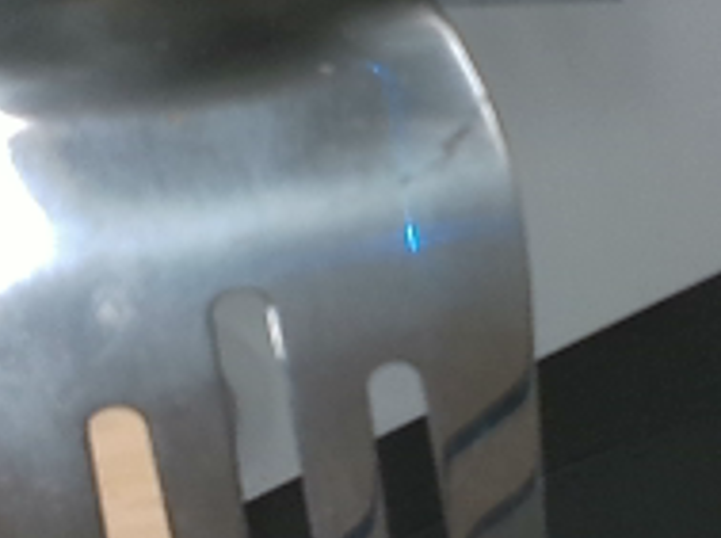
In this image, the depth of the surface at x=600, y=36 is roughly 8 inches.
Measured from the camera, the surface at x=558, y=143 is 9 inches away.
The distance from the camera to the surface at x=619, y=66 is 8 inches.
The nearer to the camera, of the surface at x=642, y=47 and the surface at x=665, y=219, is the surface at x=642, y=47.
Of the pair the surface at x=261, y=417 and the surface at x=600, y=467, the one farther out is the surface at x=600, y=467.
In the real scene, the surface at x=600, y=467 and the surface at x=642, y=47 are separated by 10 inches, point to point.
